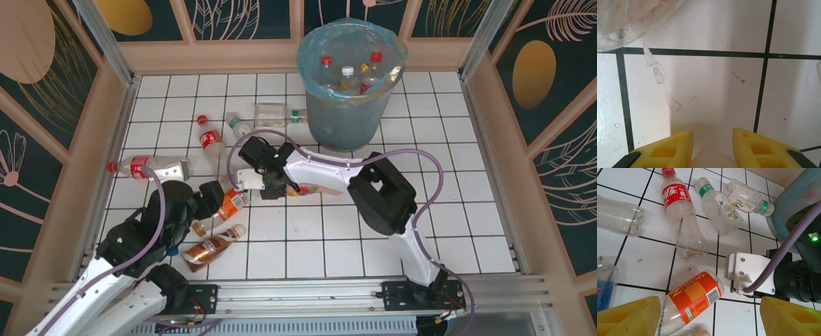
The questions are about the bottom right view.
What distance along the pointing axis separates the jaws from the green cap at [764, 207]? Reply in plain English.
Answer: The along-axis distance from the fingertips to the green cap at [764, 207] works out to 367mm.
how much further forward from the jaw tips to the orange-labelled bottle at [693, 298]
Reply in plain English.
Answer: The forward distance from the fingertips along the gripper's axis to the orange-labelled bottle at [693, 298] is 93mm.
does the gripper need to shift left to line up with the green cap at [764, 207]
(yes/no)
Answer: no
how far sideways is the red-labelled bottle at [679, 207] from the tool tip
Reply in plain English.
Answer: Lining my fingers up with the red-labelled bottle at [679, 207] takes a sideways move of 60mm left.
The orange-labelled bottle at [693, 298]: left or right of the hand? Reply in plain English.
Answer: For alignment with the orange-labelled bottle at [693, 298], the direction of travel is left.
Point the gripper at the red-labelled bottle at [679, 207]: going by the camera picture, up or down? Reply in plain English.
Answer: Seen from the hand camera, aiming at the red-labelled bottle at [679, 207] calls for a shift up.
